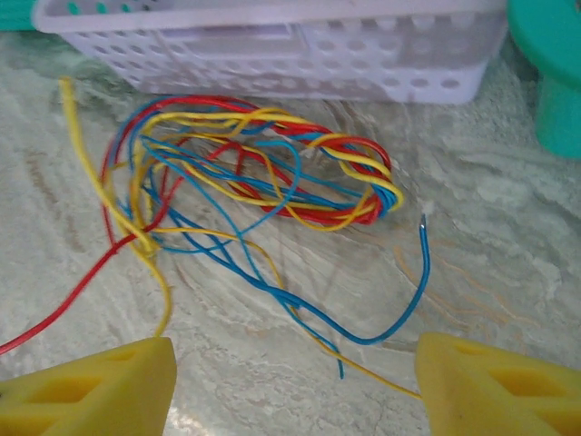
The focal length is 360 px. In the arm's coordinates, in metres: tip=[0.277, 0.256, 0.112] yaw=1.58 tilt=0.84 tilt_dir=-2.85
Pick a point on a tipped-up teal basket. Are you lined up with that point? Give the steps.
Tipped-up teal basket: pixel (16, 15)
Where the gripper would land if lowered straight down: (351, 349)
Offset right in the picture ≈ -0.268 m
Offset up in the picture ≈ 0.281 m
Picture right, in the arm's axes = (cos(yaw), sin(yaw)) = (cos(1.58), sin(1.58)) = (-0.009, 1.000)
Picture up, in the arm's axes = (-sin(yaw), cos(yaw)) = (-1.000, -0.009)
Move = offset right · picture right + offset up · picture up = -0.268 · (-0.009, 1.000) + 0.281 · (-1.000, -0.009) = (-0.279, -0.271) m
Target = tip + move = (0.277, 0.256) + (-0.279, -0.271) = (-0.002, -0.015) m
Length of the move = √((-0.279)² + (-0.271)²) = 0.389 m
Lined up (within 0.02 m)? 0.389 ≥ 0.02, so no
